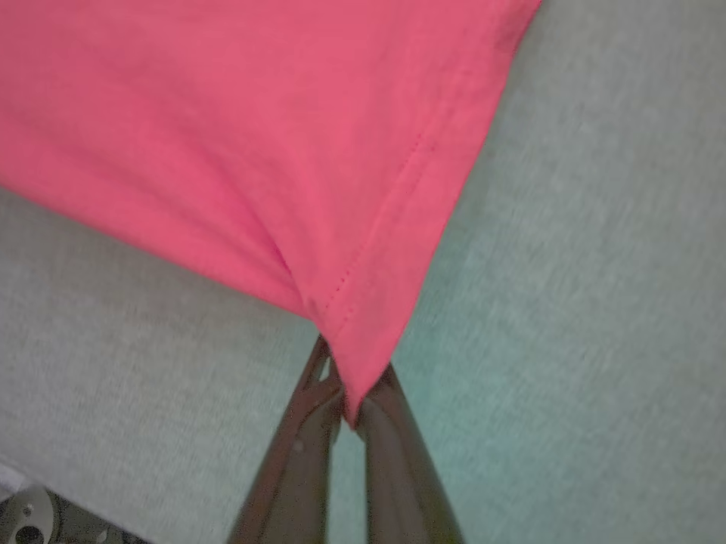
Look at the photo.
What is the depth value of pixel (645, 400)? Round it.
15 centimetres.
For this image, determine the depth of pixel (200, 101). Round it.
13 centimetres.
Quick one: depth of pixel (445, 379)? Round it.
14 centimetres.
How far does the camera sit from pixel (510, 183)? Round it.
15 centimetres.
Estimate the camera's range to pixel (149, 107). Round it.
13 centimetres.
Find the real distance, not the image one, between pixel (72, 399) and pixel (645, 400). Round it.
23 centimetres.
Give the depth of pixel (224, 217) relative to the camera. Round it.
12 centimetres.
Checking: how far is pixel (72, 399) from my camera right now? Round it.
13 centimetres.
